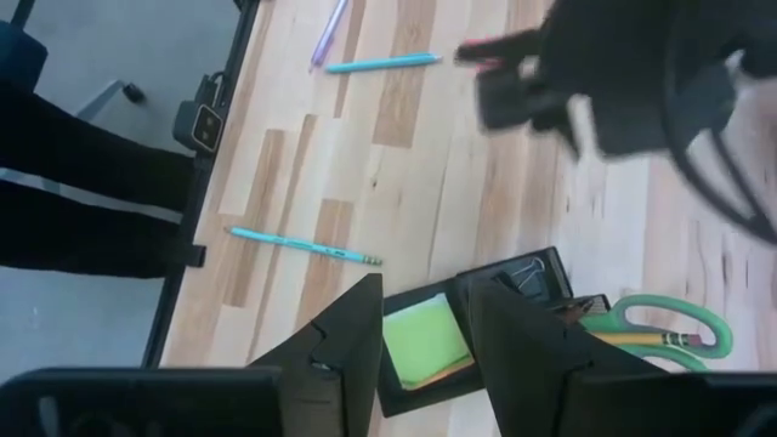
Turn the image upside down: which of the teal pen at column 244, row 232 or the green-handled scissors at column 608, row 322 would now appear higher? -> the green-handled scissors
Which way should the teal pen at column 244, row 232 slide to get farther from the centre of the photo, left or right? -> left
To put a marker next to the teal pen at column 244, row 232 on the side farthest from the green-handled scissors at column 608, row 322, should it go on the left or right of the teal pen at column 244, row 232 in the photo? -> left
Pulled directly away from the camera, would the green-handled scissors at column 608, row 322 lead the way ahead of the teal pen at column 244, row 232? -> no
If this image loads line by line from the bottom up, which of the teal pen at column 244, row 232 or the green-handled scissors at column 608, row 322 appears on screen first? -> the green-handled scissors
